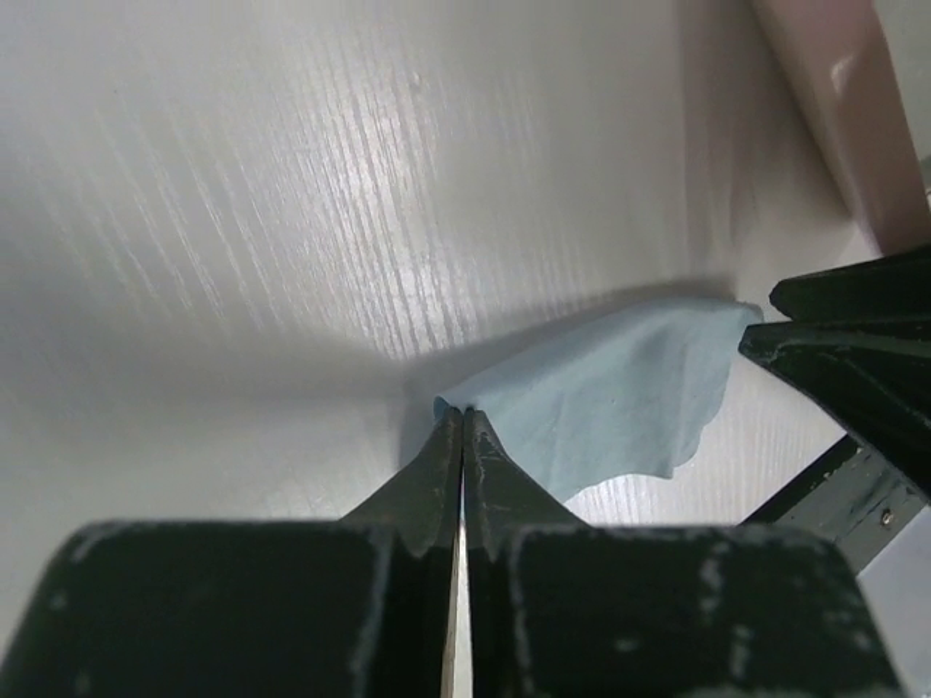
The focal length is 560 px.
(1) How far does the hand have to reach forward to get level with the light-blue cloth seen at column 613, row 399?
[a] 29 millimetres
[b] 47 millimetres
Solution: a
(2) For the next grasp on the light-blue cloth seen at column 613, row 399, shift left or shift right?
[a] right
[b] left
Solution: a
